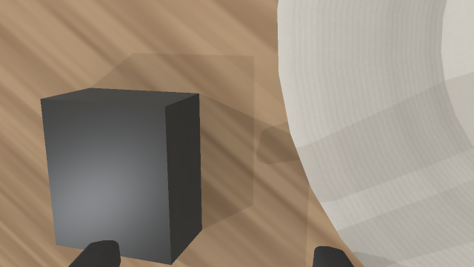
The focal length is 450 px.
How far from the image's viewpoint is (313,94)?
0.323ft

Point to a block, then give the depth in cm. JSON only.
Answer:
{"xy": [125, 170], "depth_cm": 11.3}

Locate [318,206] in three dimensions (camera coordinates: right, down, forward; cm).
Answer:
(2.2, 2.0, 12.2)

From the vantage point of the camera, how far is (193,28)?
0.121m

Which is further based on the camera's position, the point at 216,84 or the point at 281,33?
the point at 216,84

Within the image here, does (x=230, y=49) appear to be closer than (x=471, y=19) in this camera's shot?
No

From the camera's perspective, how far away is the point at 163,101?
0.113m

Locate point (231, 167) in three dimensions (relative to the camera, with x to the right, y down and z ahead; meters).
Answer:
(-0.002, 0.010, 0.127)

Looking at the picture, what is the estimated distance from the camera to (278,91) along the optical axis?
118 millimetres

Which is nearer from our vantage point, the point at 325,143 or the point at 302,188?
the point at 325,143

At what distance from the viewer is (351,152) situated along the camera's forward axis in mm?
101

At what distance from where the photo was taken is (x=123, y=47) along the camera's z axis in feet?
0.423

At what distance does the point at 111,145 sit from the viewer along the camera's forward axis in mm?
113

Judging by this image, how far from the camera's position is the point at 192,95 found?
0.122 meters

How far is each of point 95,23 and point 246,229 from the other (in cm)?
7.4

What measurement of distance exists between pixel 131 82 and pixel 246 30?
38 millimetres

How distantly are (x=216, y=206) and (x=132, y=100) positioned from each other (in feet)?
0.133

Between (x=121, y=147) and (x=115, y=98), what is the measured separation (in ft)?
0.043
